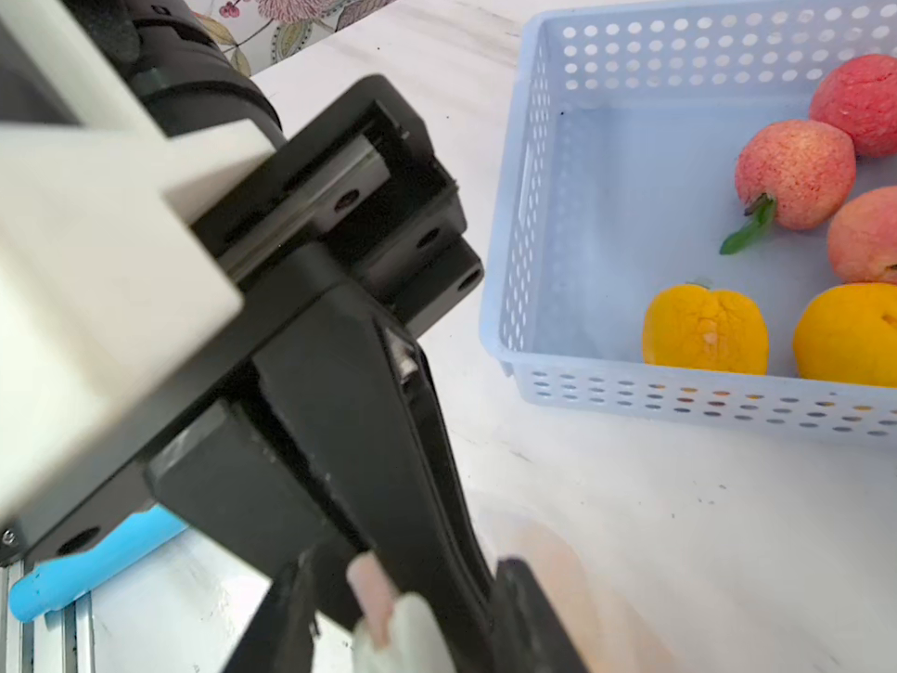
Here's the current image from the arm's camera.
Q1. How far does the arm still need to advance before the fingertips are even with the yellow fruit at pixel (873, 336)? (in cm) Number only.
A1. 18.7

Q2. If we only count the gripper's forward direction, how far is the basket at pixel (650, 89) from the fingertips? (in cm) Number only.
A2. 39.6

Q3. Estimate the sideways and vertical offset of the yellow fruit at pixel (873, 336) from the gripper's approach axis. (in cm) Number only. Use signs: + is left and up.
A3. -22.6, -8.1

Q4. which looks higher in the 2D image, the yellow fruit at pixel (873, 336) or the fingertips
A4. the yellow fruit at pixel (873, 336)

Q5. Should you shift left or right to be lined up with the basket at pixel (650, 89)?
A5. right

